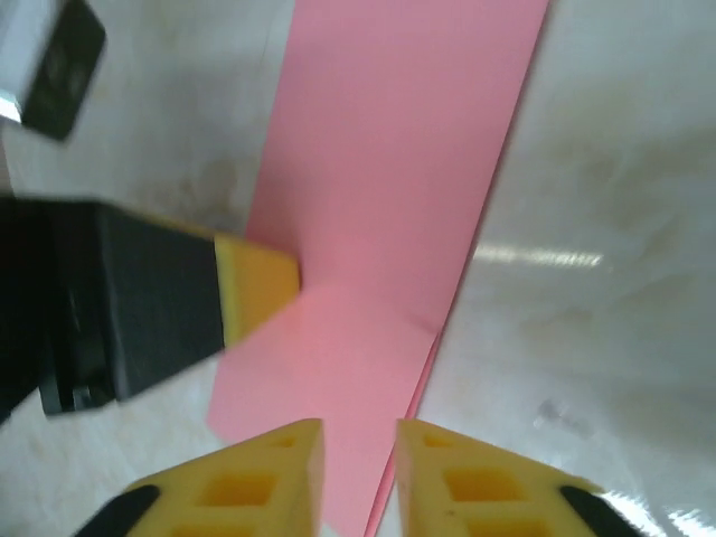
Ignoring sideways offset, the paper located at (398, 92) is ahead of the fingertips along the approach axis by 9 centimeters.
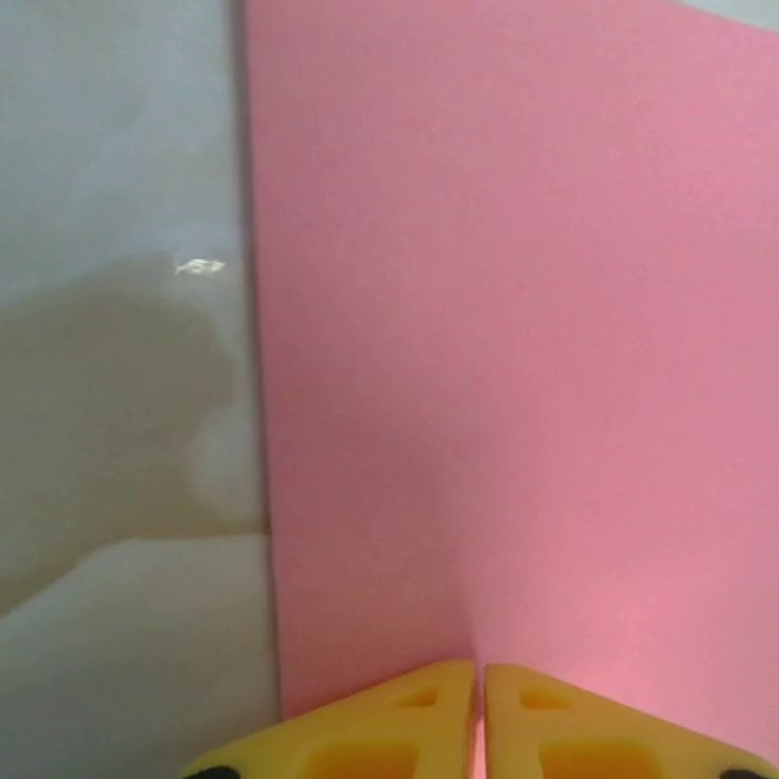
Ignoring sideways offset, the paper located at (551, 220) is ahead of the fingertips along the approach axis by 2 centimeters.
